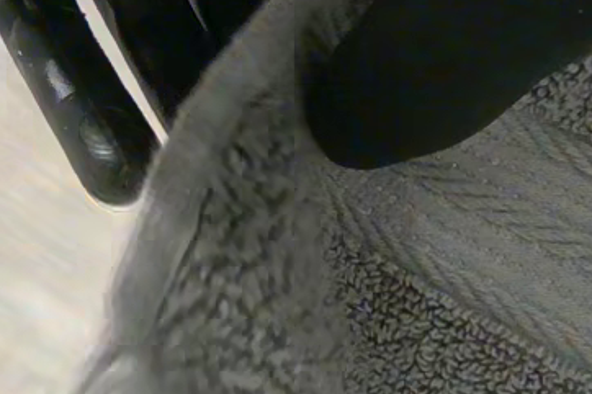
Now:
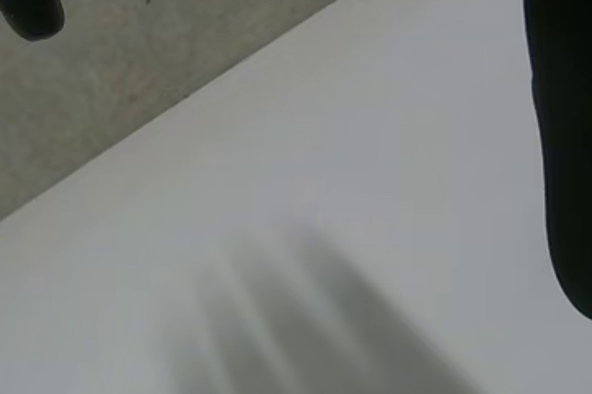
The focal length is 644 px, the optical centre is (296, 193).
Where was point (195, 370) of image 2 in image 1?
out of view
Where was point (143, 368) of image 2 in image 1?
out of view
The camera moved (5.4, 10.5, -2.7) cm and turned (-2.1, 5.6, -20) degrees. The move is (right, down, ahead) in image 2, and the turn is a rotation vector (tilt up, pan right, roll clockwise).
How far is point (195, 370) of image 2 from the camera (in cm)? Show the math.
Same point in image 1: out of view, so can't triangulate
Depth by eye ≈ 28.6 cm
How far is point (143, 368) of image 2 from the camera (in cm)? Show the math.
Same point in image 1: out of view, so can't triangulate
Depth by eye ≈ 30.7 cm
